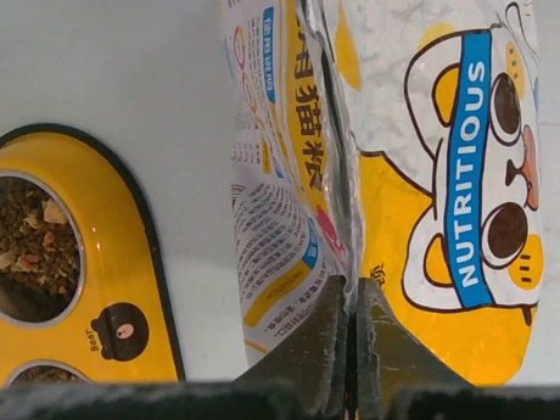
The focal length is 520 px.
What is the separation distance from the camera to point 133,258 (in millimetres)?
471

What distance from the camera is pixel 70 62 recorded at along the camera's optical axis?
19.17 inches

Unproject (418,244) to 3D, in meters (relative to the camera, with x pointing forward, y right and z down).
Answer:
(0.171, 0.046, 0.011)

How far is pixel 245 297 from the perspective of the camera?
245 millimetres

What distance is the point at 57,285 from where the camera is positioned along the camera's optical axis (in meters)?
0.51

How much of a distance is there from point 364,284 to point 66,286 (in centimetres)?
44.0

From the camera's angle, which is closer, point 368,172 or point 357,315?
point 357,315

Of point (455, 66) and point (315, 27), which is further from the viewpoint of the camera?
point (455, 66)

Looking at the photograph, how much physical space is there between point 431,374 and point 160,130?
413 millimetres

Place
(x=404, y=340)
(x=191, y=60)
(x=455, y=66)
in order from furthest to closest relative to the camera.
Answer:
(x=191, y=60), (x=455, y=66), (x=404, y=340)

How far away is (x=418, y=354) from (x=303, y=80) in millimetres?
105

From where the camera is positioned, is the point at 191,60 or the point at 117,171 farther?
the point at 117,171

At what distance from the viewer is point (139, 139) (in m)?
0.47

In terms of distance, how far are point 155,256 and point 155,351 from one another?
85 millimetres

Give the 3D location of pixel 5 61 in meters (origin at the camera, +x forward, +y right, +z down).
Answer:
(0.516, -0.243, -0.133)

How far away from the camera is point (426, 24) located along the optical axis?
0.519 feet

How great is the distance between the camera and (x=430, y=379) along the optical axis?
7.6 centimetres

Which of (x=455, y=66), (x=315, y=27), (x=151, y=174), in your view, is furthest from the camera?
(x=151, y=174)

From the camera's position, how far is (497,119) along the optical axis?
0.585 feet

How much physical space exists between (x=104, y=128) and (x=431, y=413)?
1.600 ft

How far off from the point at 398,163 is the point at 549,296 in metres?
0.26

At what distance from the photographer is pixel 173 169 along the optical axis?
18.24 inches

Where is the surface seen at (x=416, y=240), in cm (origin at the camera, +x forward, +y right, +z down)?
(17.0, 4.6, 1.0)
